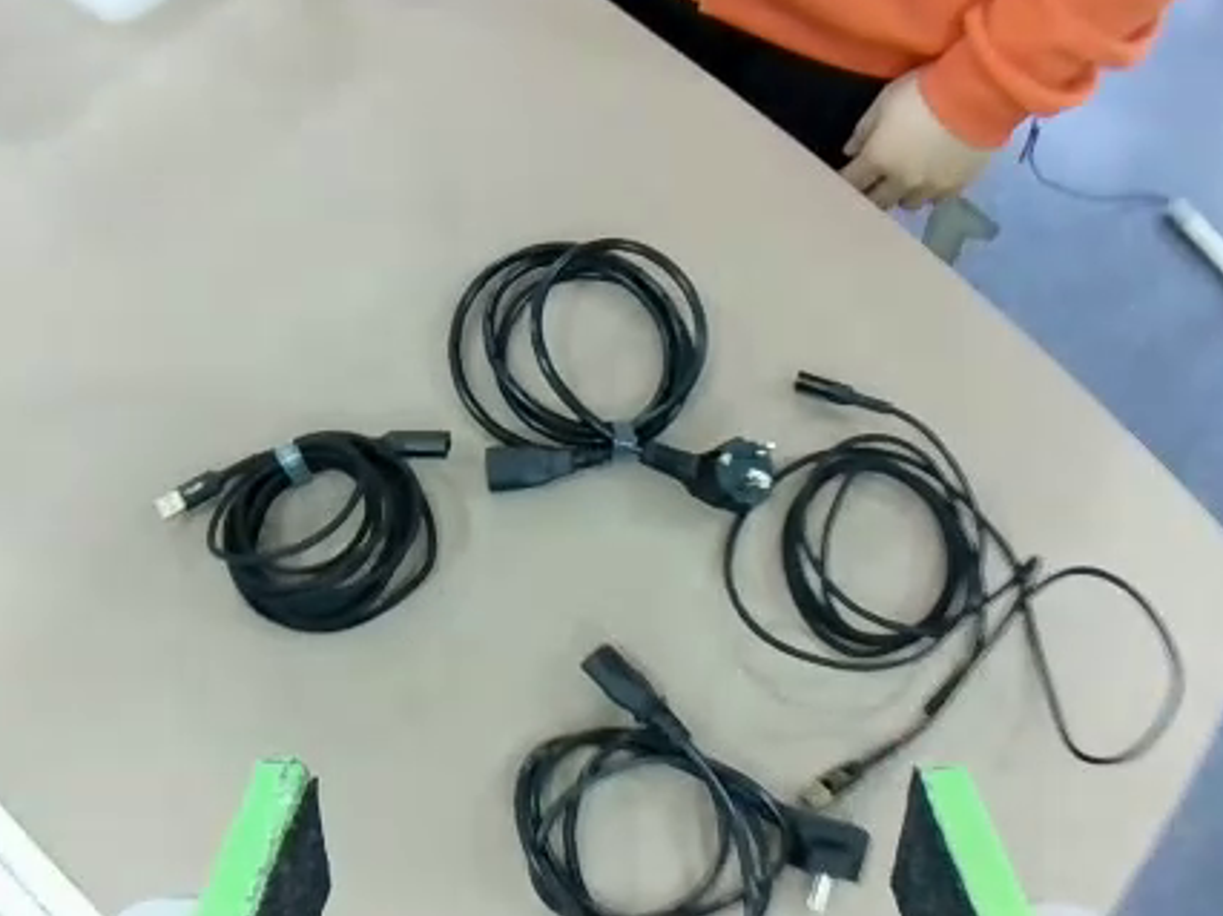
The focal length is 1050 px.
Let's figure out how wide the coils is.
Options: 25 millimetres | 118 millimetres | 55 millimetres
118 millimetres

